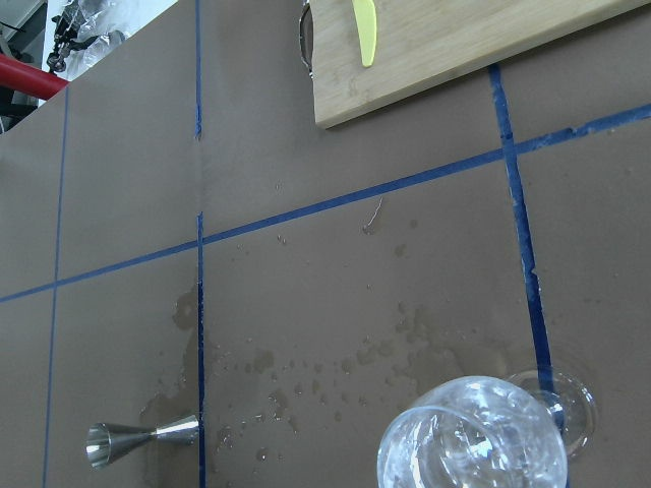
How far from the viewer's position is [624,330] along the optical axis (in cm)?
33.1

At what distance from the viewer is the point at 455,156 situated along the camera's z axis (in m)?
0.426

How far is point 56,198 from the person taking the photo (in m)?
0.901

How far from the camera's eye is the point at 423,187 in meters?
0.440

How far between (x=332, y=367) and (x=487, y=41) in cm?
33.5

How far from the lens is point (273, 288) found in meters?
0.534

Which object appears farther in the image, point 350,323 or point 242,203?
point 242,203

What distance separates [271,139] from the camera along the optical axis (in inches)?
22.46

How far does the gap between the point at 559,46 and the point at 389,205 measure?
195 mm

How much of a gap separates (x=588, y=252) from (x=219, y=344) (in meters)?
0.412

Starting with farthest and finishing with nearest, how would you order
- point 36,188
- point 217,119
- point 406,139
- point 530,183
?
1. point 36,188
2. point 217,119
3. point 406,139
4. point 530,183

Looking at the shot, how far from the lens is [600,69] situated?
363mm

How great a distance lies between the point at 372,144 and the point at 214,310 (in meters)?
0.285

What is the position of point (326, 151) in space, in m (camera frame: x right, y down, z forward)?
(-0.001, -0.100, 0.516)

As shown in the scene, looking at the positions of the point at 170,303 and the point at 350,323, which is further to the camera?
the point at 170,303

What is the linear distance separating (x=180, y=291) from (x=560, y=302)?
18.35 inches

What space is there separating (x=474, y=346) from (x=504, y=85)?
0.225 m

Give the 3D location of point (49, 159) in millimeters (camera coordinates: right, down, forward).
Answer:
(-558, -168, 944)

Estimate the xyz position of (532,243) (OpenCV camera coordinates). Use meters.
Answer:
(0.164, 0.001, 0.376)

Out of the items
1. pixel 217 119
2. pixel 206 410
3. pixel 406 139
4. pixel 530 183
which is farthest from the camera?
pixel 217 119

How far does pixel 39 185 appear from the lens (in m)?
0.957

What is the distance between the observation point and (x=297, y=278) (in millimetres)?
515

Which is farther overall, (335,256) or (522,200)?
(335,256)
